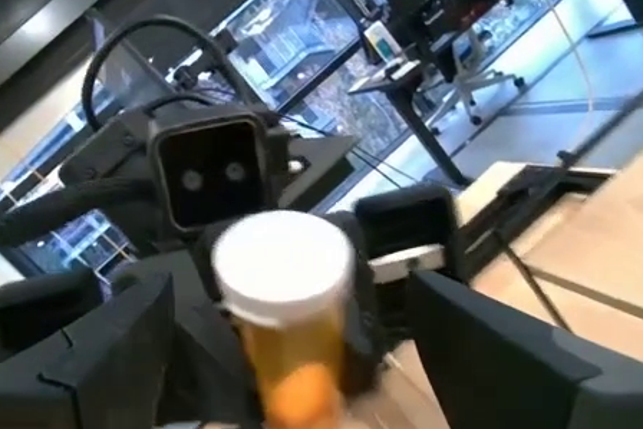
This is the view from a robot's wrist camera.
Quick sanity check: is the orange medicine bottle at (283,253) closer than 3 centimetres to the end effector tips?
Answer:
Yes.
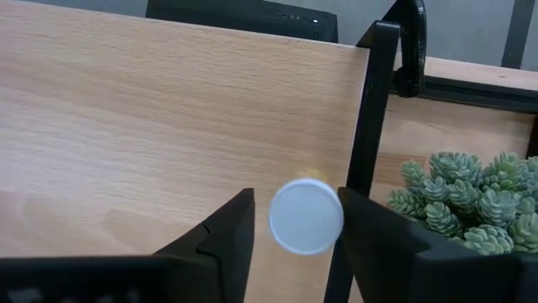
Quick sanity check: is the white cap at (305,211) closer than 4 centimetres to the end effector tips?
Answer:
Yes.
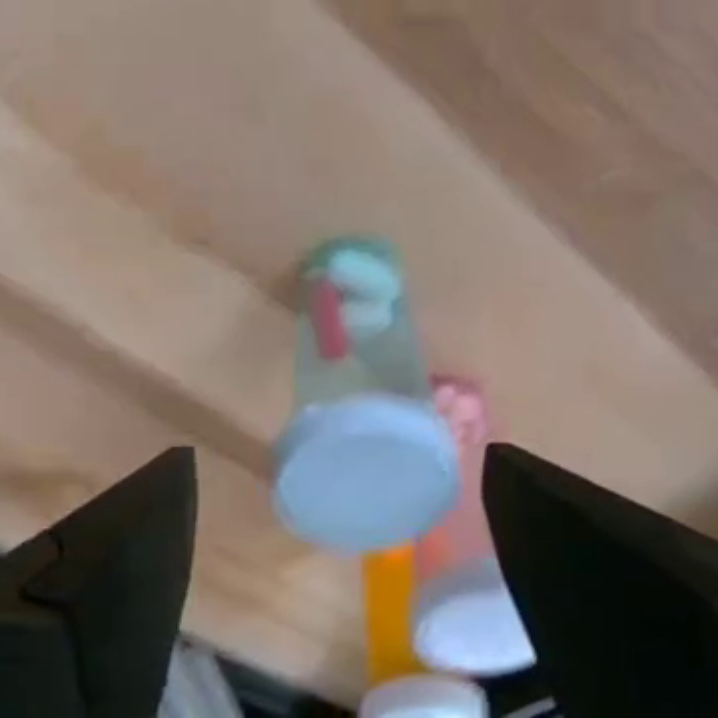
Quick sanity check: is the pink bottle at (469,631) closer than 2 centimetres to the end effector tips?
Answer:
No.
